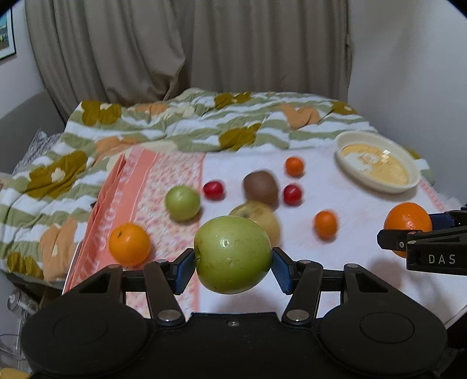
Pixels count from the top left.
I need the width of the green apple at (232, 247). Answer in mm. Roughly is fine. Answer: 47
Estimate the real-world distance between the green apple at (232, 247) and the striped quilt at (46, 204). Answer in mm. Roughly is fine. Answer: 902
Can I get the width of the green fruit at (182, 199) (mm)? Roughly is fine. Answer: 50
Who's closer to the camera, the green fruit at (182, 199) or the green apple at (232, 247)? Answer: green apple
